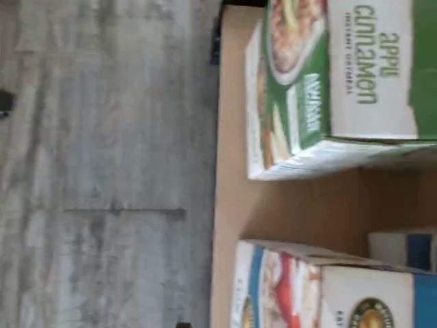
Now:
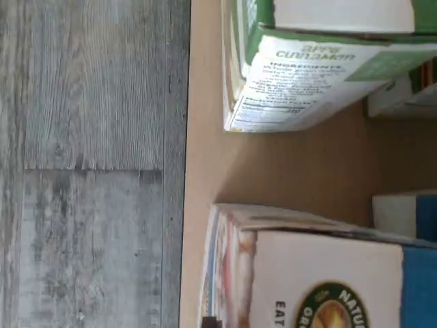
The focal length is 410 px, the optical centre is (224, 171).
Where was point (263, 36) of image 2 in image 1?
[323, 140]
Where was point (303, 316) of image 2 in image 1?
[354, 320]
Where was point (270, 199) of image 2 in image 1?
[285, 236]
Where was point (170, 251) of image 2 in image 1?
[192, 281]
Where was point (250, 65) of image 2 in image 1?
[302, 149]
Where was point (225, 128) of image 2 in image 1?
[250, 177]
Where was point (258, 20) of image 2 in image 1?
[321, 131]
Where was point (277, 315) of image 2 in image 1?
[338, 320]
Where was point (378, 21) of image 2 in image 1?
[393, 132]
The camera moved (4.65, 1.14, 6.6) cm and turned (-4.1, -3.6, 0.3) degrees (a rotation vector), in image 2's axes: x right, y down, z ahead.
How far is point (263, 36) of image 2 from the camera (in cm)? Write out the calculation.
Match in image 1: (323, 140)
Lens distortion: small
Without the rotation = (323, 140) rotated by (4.1, 3.6, -0.3) degrees = (351, 109)
Parallax in x = 351 - 263 = 88 px
Pixels from centre = 351 - 224 = 127 px
Depth = (focal length · move right - pixels from centre · move ahead) / parallax = (410 · 4.65 - 127 · 6.6) / 88 = (1906.5 - 838.2) / 88 = 1068.3 / 88 = 12.1 cm
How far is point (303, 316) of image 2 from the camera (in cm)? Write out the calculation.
Match in image 1: (354, 320)
Lens distortion: small
Without the rotation = (354, 320) rotated by (4.1, 3.6, -0.3) degrees = (380, 290)
Parallax in x = 380 - 303 = 77 px
Pixels from centre = 380 - 224 = 156 px
Depth = (focal length · move right - pixels from centre · move ahead) / parallax = (410 · 4.65 - 156 · 6.6) / 77 = (1906.5 - 1029.6) / 77 = 876.9 / 77 = 11.4 cm
